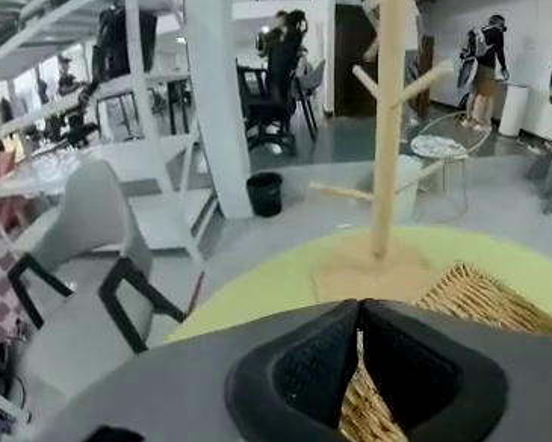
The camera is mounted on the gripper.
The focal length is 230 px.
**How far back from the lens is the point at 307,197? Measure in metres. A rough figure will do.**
about 1.85 metres

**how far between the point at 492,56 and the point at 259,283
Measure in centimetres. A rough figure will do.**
about 365 centimetres

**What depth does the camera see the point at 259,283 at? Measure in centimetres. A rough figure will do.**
about 32 centimetres

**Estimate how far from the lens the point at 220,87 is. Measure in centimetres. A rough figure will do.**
about 125 centimetres

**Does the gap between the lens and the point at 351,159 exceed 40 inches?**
yes

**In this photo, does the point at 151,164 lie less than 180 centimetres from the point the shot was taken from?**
yes

